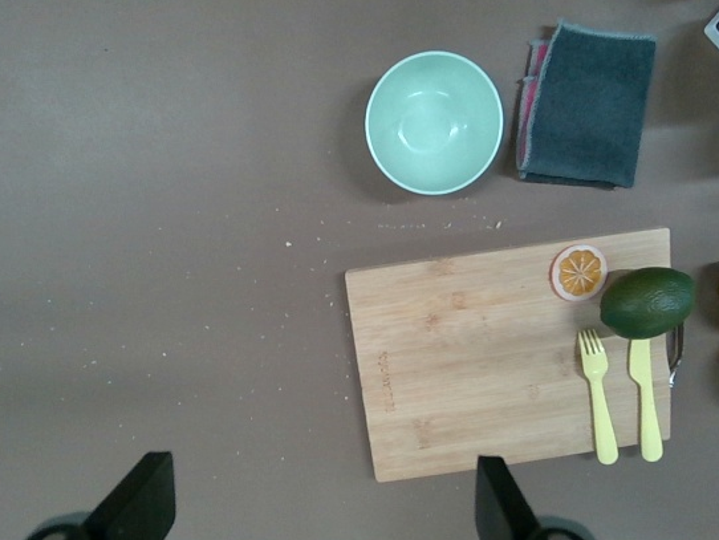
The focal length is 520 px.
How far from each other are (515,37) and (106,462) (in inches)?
23.92

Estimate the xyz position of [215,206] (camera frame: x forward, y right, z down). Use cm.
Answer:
(50.7, -14.2, -6.2)

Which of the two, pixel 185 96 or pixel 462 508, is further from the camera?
pixel 462 508

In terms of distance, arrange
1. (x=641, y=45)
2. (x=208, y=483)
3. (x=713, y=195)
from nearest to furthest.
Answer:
(x=641, y=45) → (x=713, y=195) → (x=208, y=483)

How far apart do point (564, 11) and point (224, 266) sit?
16.00 inches

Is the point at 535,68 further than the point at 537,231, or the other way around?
the point at 537,231

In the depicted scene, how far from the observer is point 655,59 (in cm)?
48.8

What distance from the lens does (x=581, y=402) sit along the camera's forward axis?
0.540 m

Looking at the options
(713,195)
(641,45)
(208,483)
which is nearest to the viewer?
(641,45)

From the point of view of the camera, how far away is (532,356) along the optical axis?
20.80 inches

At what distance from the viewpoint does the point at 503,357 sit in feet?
1.732

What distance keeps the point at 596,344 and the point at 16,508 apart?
2.147 feet

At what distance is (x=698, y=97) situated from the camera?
1.624 ft

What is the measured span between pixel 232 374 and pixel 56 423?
0.200m

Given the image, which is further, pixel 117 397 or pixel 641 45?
pixel 117 397

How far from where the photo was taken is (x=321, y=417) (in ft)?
1.808

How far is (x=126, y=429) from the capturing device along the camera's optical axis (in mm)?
550

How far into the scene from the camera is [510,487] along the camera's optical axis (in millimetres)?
127

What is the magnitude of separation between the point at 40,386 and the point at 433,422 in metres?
0.417

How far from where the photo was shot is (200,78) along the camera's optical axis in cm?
48.5

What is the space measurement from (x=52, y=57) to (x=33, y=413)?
14.25 inches

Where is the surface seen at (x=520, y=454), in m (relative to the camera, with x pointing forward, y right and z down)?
(0.550, 0.175, 0.200)

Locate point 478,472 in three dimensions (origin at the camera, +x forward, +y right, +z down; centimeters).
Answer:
(14.2, 3.3, 5.7)
